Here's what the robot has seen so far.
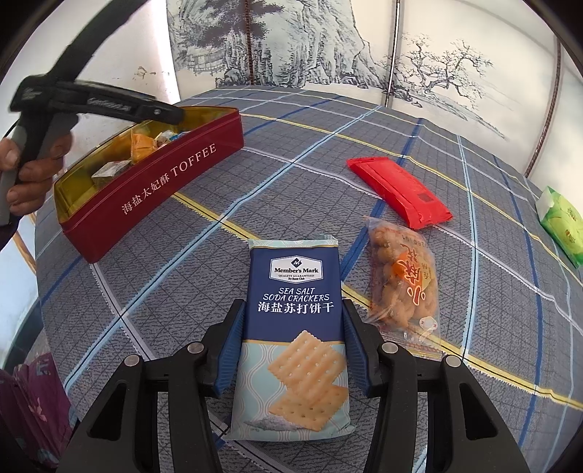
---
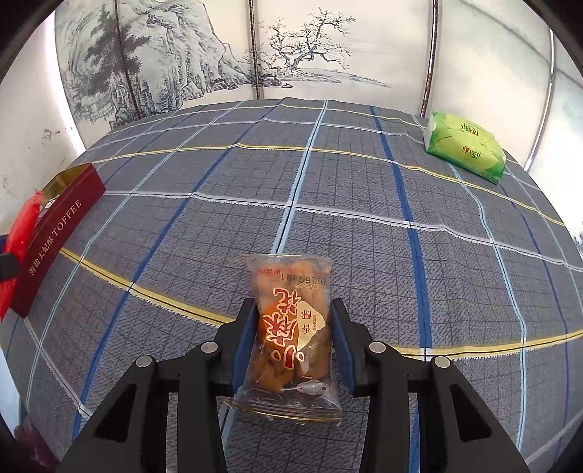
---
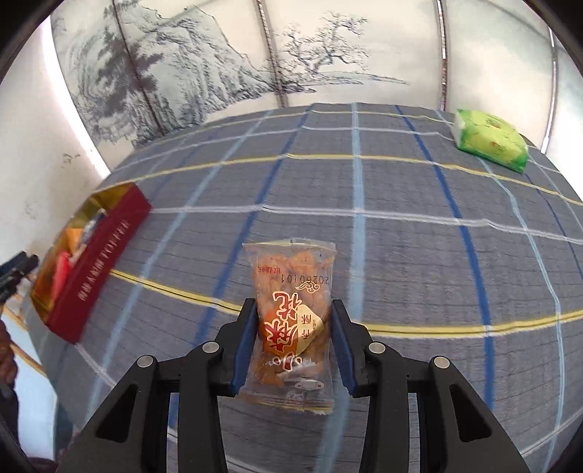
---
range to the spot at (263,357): 98 millimetres
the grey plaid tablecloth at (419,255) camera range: 159 millimetres
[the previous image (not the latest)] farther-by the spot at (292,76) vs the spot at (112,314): 381 millimetres
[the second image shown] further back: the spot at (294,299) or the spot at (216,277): The spot at (216,277)
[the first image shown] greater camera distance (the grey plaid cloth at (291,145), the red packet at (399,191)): The grey plaid cloth
